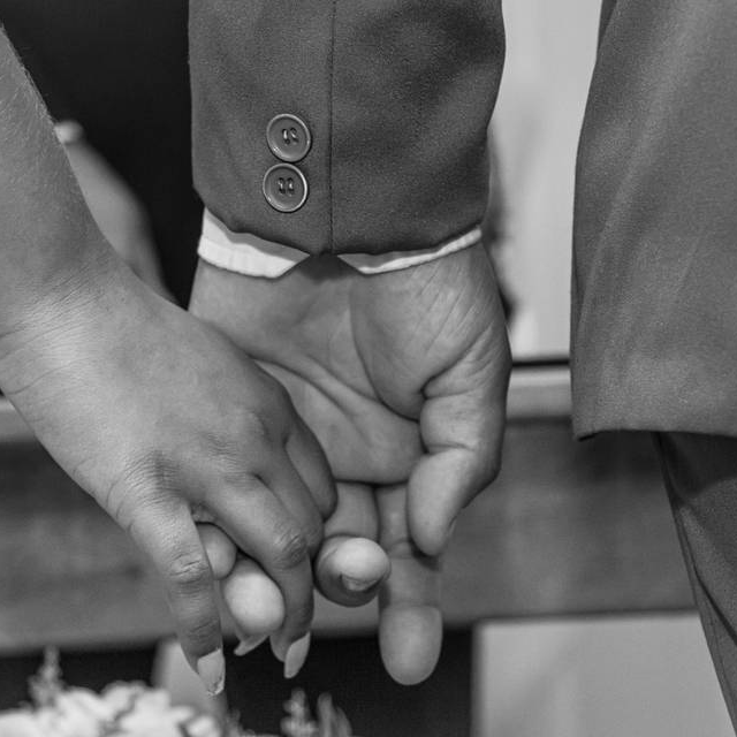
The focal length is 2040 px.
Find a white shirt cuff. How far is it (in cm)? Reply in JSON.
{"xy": [287, 256], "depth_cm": 76.4}
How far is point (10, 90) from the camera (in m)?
0.67
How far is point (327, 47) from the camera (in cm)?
70.7
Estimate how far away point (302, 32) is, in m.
0.71
